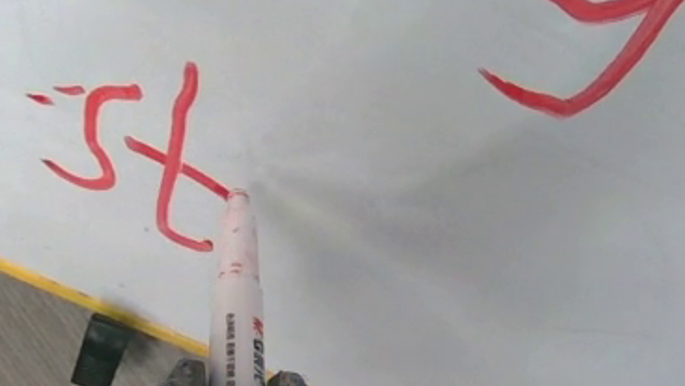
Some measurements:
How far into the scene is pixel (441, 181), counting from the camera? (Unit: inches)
The camera is 6.8in from pixel (441, 181).
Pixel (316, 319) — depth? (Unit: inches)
Estimated at 8.6in.
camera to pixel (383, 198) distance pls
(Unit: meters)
Looks like 0.182m.
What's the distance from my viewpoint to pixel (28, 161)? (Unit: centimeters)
Roughly 20.9cm.
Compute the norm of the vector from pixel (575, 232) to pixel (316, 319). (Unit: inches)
3.0in or so.
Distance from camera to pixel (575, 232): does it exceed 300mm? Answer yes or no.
No
